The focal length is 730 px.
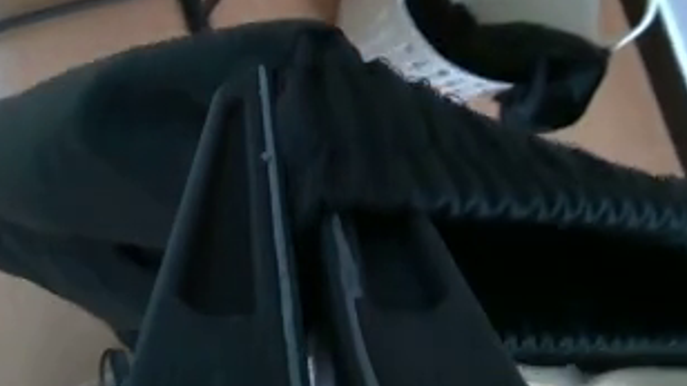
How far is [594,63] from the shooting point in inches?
48.36

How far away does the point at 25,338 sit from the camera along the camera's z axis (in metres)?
1.173

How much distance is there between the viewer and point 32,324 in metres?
1.178

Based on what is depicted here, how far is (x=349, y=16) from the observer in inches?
53.23

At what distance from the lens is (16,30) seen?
1.193 meters

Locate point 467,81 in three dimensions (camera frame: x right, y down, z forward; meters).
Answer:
(0.196, -0.185, 1.223)

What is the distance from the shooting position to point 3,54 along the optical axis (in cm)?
118.1

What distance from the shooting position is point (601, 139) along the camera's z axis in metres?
1.690

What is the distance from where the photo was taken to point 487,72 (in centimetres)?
127.0

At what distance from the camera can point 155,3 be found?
1300mm
